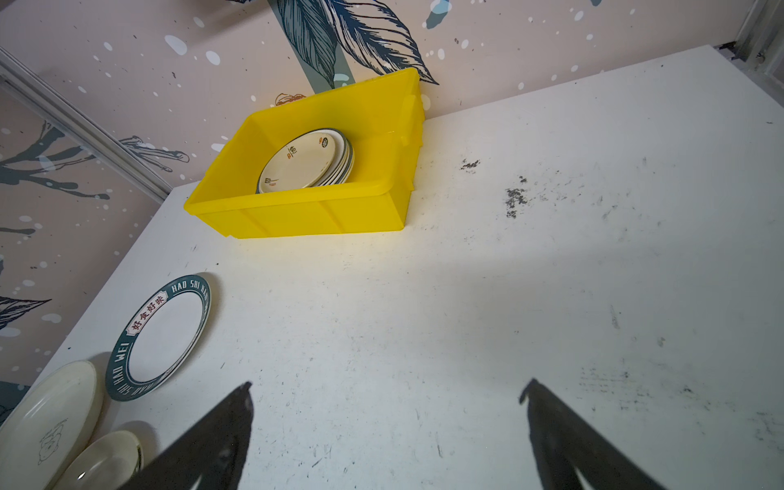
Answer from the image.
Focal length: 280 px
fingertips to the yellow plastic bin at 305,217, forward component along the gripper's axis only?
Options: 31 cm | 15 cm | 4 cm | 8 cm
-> 31 cm
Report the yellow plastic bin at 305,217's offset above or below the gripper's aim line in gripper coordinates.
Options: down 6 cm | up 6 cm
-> down 6 cm
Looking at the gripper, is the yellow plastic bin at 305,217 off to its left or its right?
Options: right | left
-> left
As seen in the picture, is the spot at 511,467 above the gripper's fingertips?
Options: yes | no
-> no
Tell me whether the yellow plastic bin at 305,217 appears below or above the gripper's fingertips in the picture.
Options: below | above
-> above
